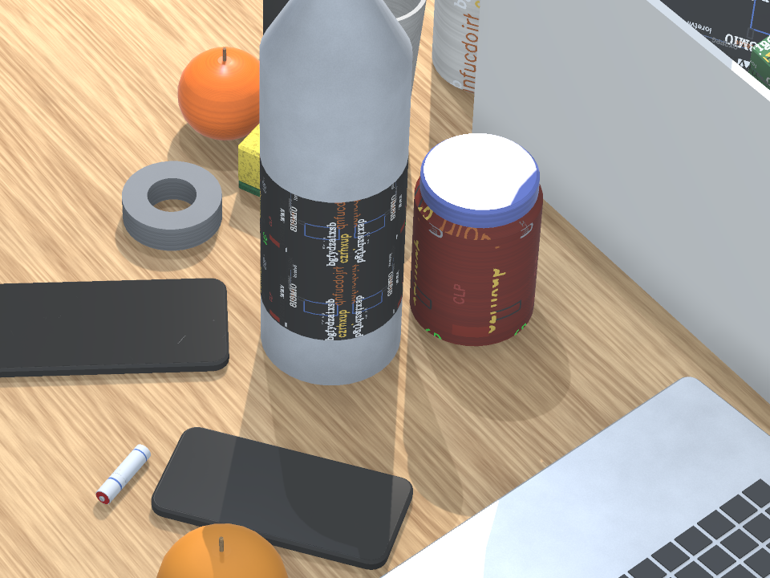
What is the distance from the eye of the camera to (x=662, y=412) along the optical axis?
180.8 cm

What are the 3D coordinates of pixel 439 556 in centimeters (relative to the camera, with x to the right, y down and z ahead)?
(3.2, 15.5, 172.3)

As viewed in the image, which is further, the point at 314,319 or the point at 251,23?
the point at 251,23

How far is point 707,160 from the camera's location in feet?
5.83

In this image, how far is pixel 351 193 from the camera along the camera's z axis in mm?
1720

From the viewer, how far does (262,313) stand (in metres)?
1.83

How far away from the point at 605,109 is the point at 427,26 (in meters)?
0.27

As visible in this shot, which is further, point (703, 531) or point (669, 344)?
point (669, 344)

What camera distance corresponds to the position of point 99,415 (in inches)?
71.29

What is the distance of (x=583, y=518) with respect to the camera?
1.75 metres

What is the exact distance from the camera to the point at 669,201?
6.006 ft

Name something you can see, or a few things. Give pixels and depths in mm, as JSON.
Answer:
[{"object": "battery", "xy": [123, 474], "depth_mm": 1764}]

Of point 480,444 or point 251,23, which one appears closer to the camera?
point 480,444

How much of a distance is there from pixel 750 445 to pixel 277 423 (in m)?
0.29

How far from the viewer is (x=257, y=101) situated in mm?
1957

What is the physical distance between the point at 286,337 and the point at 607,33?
10.62 inches

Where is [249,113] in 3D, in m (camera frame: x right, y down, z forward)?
(-0.089, -0.115, 1.957)

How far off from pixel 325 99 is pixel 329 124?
0.02m
